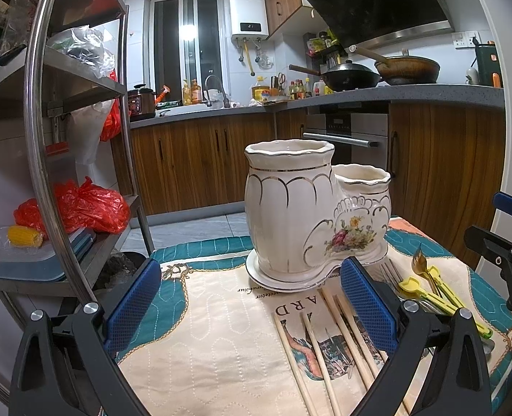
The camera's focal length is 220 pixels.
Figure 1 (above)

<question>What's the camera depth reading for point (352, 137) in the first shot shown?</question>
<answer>29.1 in</answer>
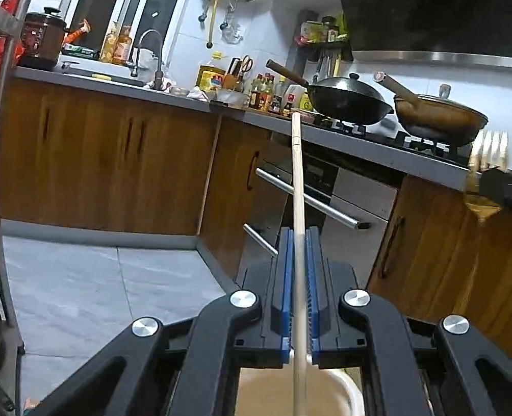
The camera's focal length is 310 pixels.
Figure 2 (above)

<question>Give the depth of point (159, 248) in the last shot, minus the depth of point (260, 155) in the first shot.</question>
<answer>56.1 in</answer>
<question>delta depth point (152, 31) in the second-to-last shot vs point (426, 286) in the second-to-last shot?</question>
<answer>52.5 in</answer>
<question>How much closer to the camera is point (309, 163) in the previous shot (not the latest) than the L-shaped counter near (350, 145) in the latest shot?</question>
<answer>21.9 in</answer>
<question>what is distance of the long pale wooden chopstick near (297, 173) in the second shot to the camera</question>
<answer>6.0 in</answer>
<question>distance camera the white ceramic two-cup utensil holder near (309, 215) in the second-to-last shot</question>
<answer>7.2 in</answer>
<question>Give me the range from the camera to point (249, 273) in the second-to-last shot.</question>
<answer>9.4 in</answer>
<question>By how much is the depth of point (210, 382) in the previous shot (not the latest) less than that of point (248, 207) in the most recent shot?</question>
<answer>42.9 in</answer>
